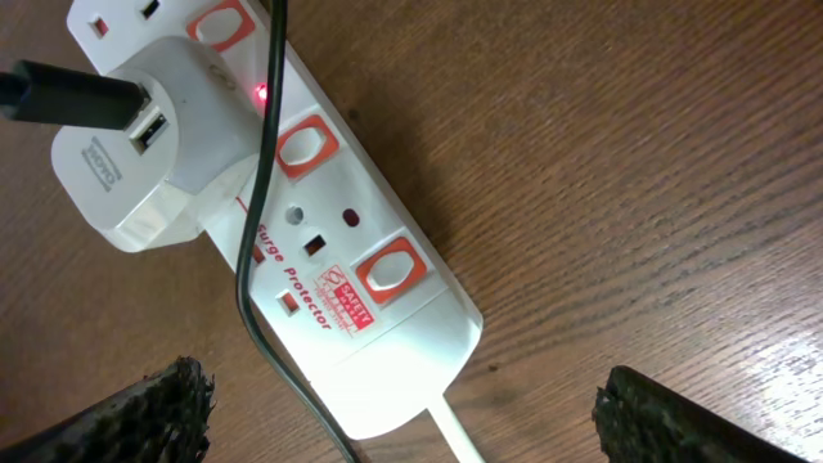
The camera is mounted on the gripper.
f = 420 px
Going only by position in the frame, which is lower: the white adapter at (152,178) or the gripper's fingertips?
In the frame, the gripper's fingertips appear lower than the white adapter at (152,178).
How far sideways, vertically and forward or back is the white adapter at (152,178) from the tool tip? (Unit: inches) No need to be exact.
Left by 3 inches; up by 1 inch; forward by 2 inches.
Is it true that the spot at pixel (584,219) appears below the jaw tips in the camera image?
No.
